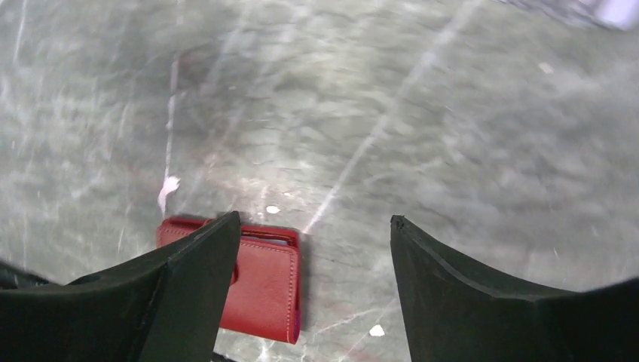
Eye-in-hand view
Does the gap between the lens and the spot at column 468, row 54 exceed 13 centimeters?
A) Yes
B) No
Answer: A)
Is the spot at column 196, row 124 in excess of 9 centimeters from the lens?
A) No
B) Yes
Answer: B)
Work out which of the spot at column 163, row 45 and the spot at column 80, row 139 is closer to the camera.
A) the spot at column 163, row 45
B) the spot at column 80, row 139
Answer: A)
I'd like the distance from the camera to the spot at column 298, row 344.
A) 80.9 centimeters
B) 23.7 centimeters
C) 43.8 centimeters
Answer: B)
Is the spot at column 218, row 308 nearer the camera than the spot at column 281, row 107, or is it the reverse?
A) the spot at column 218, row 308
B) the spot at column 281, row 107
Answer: A)
